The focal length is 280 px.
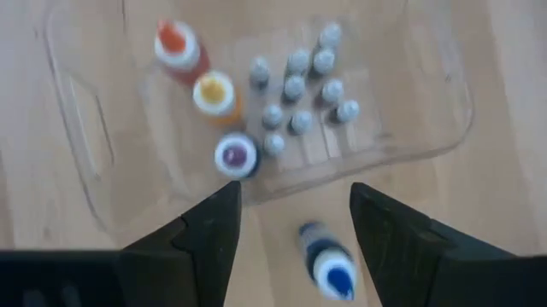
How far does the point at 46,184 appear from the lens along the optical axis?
270 millimetres

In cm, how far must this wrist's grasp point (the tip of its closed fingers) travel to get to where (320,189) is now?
17.5

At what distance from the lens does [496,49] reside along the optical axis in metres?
0.295

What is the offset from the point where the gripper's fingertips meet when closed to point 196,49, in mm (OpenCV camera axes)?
(-63, -90, 78)

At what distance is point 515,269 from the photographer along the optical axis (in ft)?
0.138

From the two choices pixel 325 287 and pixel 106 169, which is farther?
pixel 106 169

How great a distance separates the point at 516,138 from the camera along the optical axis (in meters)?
0.290

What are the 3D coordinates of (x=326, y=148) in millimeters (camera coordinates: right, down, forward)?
(53, -5, 282)

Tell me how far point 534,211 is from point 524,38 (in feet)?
0.607

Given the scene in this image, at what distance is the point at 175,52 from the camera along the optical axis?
18.0 cm

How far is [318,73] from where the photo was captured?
0.931 feet

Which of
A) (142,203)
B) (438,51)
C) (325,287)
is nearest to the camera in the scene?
(325,287)

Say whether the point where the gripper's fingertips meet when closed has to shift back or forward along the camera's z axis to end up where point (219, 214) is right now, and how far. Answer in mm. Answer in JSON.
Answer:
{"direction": "back", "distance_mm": 33}

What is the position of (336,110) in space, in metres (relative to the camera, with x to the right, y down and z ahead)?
(0.064, -0.045, 0.284)

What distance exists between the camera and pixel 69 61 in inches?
10.92

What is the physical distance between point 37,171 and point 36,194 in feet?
0.071

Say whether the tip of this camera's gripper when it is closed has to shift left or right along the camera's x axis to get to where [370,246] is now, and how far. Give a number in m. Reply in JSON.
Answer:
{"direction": "right", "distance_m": 0.022}

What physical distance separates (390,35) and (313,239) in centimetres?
22.4

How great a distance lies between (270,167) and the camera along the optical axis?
27.9cm

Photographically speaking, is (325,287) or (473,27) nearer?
(325,287)

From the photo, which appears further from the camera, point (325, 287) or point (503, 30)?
point (503, 30)

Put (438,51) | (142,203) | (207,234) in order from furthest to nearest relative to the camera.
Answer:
1. (438,51)
2. (142,203)
3. (207,234)

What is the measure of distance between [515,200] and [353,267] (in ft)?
0.731

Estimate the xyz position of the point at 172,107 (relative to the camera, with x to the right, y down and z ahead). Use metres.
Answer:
(-0.102, -0.047, 0.278)

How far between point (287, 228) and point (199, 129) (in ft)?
0.433

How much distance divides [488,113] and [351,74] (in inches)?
5.97

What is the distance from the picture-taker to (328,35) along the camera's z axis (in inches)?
9.88
